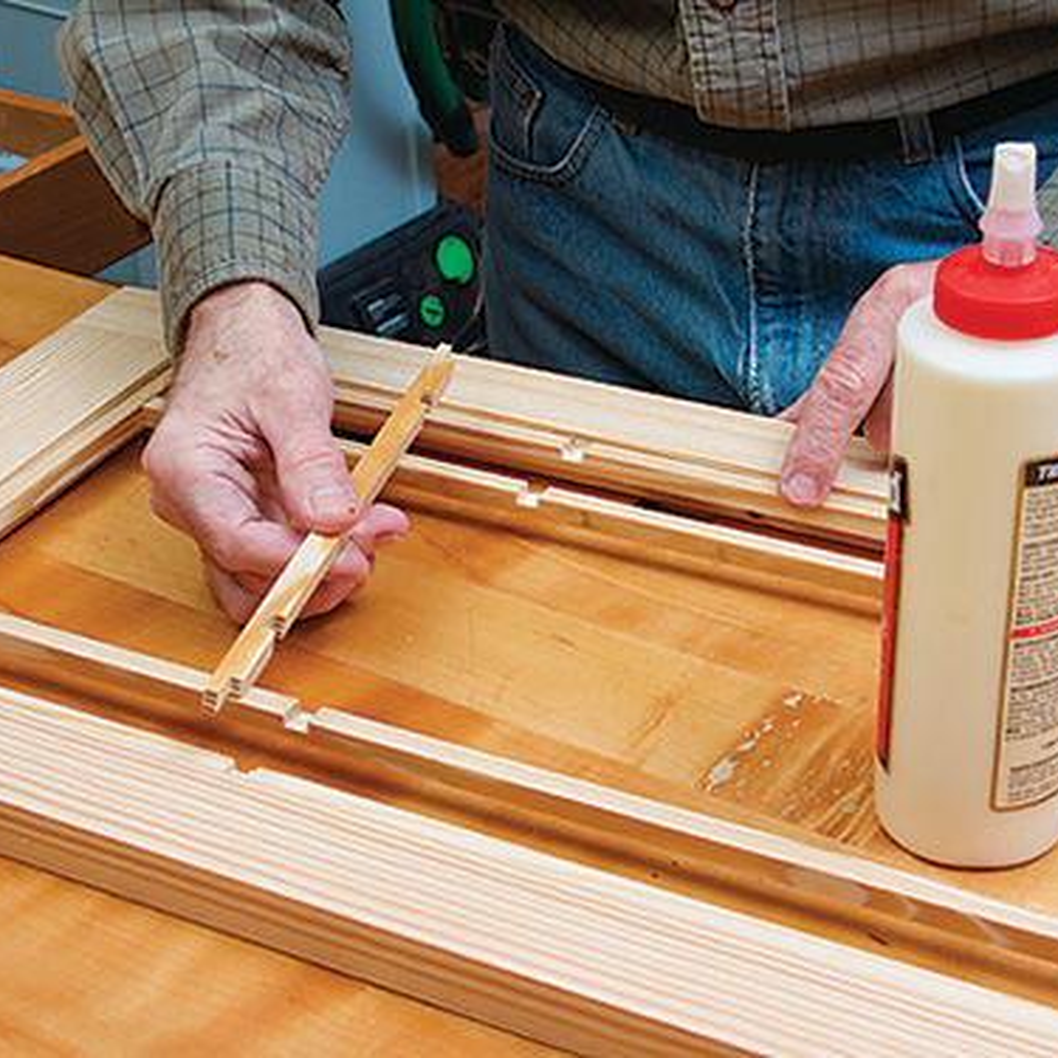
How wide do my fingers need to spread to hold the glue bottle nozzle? The glue bottle nozzle measures 0.6 inches across.
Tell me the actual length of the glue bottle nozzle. In the real world, the longest dimension of the glue bottle nozzle is about 1.4 inches.
